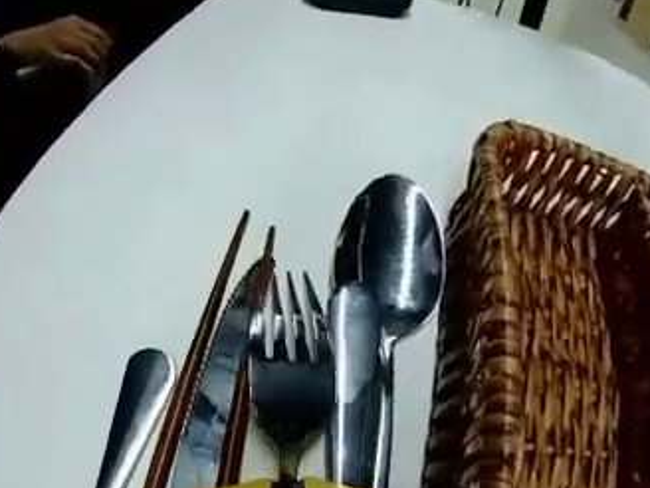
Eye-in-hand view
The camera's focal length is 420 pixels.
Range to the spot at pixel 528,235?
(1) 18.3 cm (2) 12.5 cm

(1) 18.3 cm

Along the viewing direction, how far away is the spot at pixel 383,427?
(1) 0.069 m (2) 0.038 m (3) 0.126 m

(3) 0.126 m

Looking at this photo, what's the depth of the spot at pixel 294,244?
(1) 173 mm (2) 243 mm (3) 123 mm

(1) 173 mm

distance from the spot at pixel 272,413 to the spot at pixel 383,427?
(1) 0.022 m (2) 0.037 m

(2) 0.037 m

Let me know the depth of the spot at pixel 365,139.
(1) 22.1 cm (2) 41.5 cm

(1) 22.1 cm

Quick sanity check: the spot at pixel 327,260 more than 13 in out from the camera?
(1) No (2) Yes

(1) No

